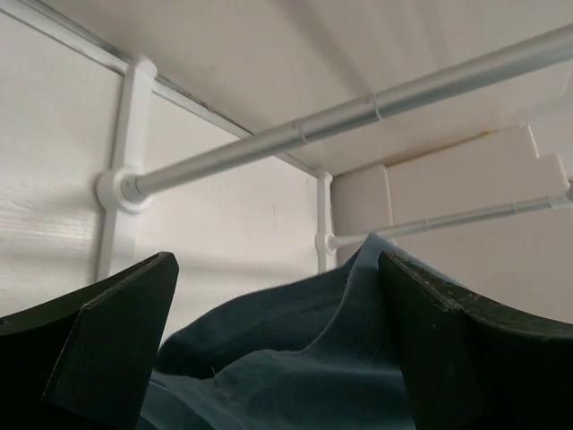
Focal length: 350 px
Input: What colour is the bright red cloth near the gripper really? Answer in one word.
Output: Blue
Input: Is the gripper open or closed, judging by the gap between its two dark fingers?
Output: Open
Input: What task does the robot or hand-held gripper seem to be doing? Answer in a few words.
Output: Handling a piece of cloth
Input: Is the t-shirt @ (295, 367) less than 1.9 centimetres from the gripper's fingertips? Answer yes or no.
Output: No
